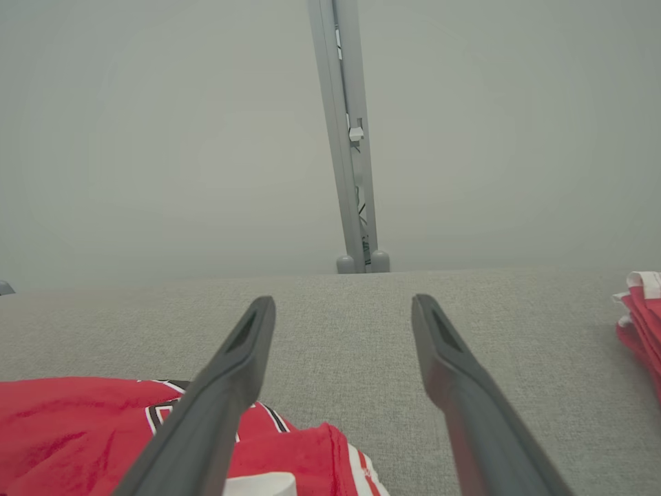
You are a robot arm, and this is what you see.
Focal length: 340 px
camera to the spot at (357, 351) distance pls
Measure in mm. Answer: 286
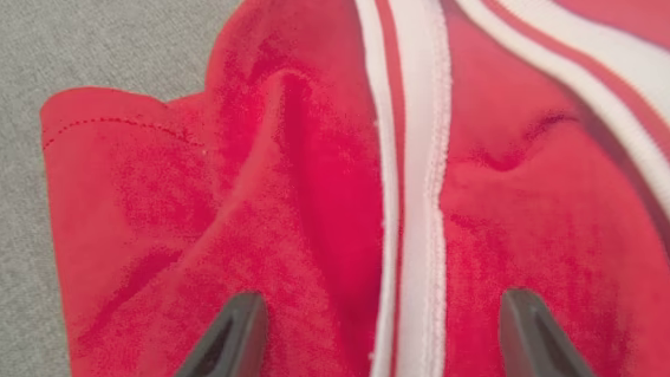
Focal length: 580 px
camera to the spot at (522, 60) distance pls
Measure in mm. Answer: 123
